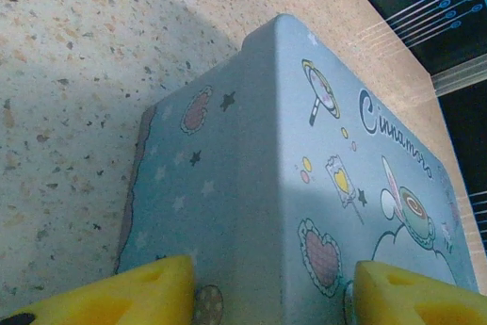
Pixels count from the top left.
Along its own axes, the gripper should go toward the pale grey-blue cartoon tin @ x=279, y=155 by 0 centimeters right and 3 centimeters up.
